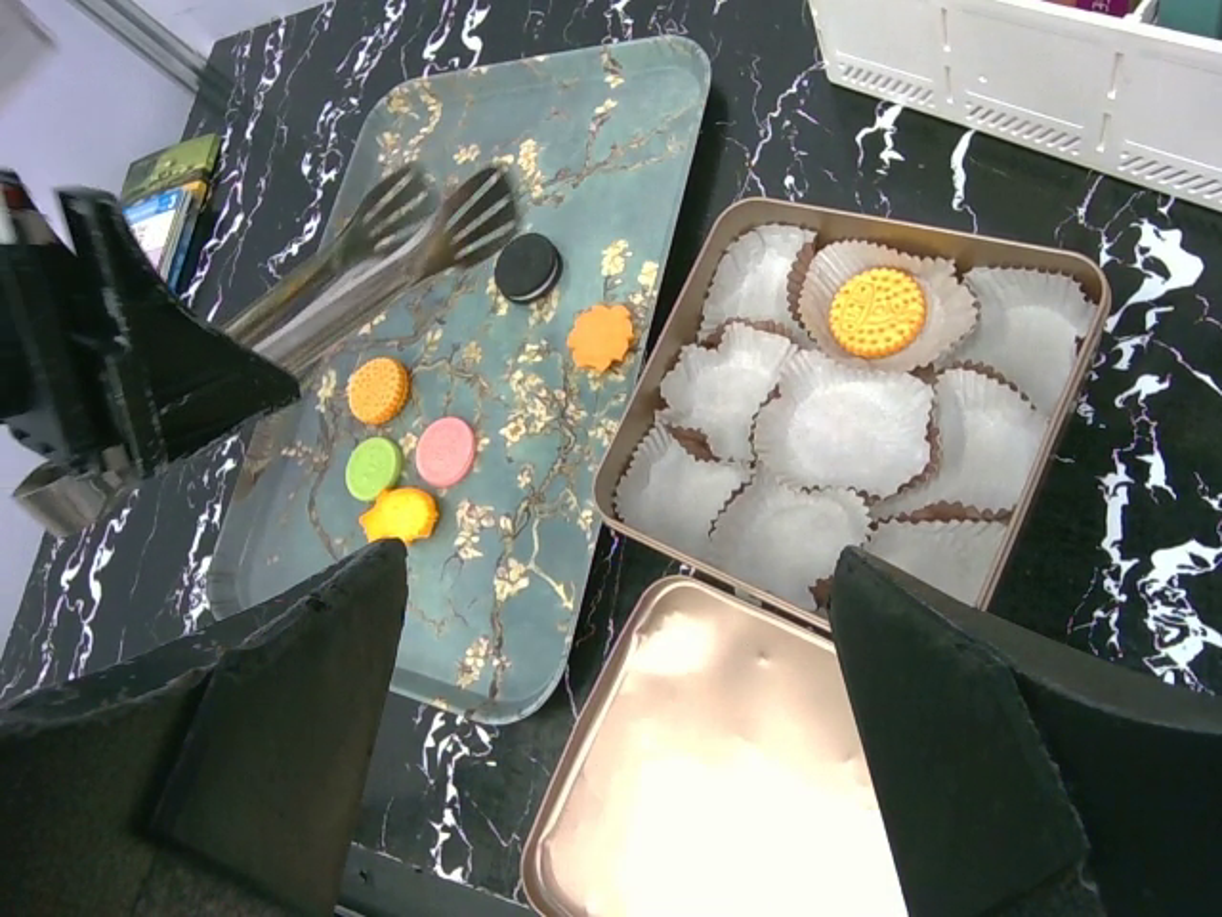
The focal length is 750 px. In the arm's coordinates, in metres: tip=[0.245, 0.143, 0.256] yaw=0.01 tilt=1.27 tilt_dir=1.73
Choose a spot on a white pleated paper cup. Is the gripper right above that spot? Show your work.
White pleated paper cup: at (783, 535)
Spot straight below the gripper: (846, 670)
Error right in the image ≈ -0.017 m
Error up in the image ≈ 0.061 m
Image right, in the arm's axes = (cos(yaw), sin(yaw)) = (cos(0.01), sin(0.01)) = (1.000, 0.010)
Image up, in the arm's axes = (-sin(yaw), cos(yaw)) = (-0.010, 1.000)
Move = error right × image right + error up × image up = -0.017 × (1.000, 0.010) + 0.061 × (-0.010, 1.000) = (-0.018, 0.061) m
New position = tip + move = (0.245, 0.143) + (-0.018, 0.061) = (0.227, 0.204) m
Distance to move = √((-0.018)² + 0.061²) = 0.064 m
Lined up (within 0.02 m)? 0.064 ≥ 0.02, so no
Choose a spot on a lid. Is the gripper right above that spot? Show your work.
Lid: at (711, 791)
Spot straight below the gripper: (846, 670)
Error right in the image ≈ -0.072 m
Error up in the image ≈ -0.053 m
Image right, in the arm's axes = (cos(yaw), sin(yaw)) = (cos(0.01), sin(0.01)) = (1.000, 0.010)
Image up, in the arm's axes = (-sin(yaw), cos(yaw)) = (-0.010, 1.000)
Move = error right × image right + error up × image up = -0.072 × (1.000, 0.010) + (-0.053) × (-0.010, 1.000) = (-0.071, -0.054) m
New position = tip + move = (0.245, 0.143) + (-0.071, -0.054) = (0.174, 0.089) m
Distance to move = √((-0.071)² + (-0.054)²) = 0.089 m
Lined up (within 0.02 m)? 0.089 ≥ 0.02, so no
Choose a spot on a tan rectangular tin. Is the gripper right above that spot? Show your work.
Tan rectangular tin: at (965, 249)
Spot straight below the gripper: (846, 670)
Error right in the image ≈ 0.083 m
Error up in the image ≈ 0.177 m
Image right, in the arm's axes = (cos(yaw), sin(yaw)) = (cos(0.01), sin(0.01)) = (1.000, 0.010)
Image up, in the arm's axes = (-sin(yaw), cos(yaw)) = (-0.010, 1.000)
Move = error right × image right + error up × image up = 0.083 × (1.000, 0.010) + 0.177 × (-0.010, 1.000) = (0.081, 0.178) m
New position = tip + move = (0.245, 0.143) + (0.081, 0.178) = (0.326, 0.321) m
Distance to move = √(0.081² + 0.178²) = 0.196 m
Lined up (within 0.02 m)? 0.196 ≥ 0.02, so no
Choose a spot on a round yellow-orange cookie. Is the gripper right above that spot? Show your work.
Round yellow-orange cookie: at (875, 316)
Spot straight below the gripper: (846, 670)
Error right in the image ≈ 0.038 m
Error up in the image ≈ 0.170 m
Image right, in the arm's axes = (cos(yaw), sin(yaw)) = (cos(0.01), sin(0.01)) = (1.000, 0.010)
Image up, in the arm's axes = (-sin(yaw), cos(yaw)) = (-0.010, 1.000)
Move = error right × image right + error up × image up = 0.038 × (1.000, 0.010) + 0.170 × (-0.010, 1.000) = (0.036, 0.170) m
New position = tip + move = (0.245, 0.143) + (0.036, 0.170) = (0.281, 0.313) m
Distance to move = √(0.036² + 0.170²) = 0.174 m
Lined up (within 0.02 m)? 0.174 ≥ 0.02, so no
